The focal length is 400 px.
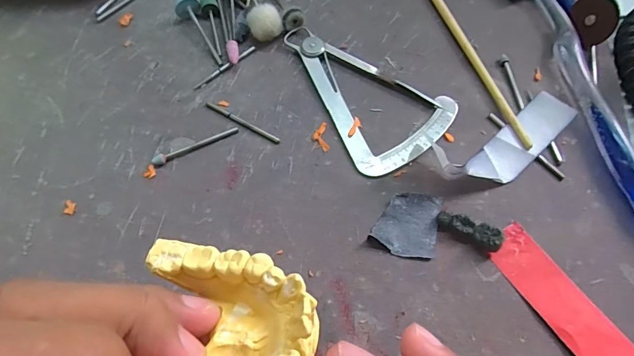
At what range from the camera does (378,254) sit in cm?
16.9

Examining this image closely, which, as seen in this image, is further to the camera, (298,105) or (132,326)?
(298,105)

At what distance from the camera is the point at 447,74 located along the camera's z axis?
213 millimetres

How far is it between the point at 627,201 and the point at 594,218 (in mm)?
17

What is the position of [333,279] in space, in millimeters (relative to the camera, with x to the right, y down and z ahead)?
(7, 42, 165)

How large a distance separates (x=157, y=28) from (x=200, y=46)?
0.100 ft

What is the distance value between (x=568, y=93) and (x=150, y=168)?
0.210m

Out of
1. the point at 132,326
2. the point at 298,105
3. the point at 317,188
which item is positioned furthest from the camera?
the point at 298,105

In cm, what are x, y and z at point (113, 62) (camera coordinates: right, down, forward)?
(-11.1, -6.3, 21.9)

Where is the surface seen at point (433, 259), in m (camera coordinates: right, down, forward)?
(0.048, 0.034, 0.167)

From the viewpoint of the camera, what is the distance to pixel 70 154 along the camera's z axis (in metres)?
0.193

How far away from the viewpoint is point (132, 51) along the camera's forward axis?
222 mm

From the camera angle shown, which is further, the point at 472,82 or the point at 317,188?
the point at 472,82

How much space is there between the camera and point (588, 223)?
17.4cm

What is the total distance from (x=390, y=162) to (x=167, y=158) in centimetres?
10.5

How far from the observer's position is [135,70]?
0.216 meters

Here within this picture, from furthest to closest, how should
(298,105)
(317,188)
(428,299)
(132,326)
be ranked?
(298,105) → (317,188) → (428,299) → (132,326)

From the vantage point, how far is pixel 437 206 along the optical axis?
6.95 inches

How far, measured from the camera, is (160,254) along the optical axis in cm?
13.1

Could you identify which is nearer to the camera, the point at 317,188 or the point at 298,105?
the point at 317,188

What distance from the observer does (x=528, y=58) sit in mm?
217

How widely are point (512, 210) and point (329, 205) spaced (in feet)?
0.266

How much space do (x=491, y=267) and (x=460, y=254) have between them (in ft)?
0.043
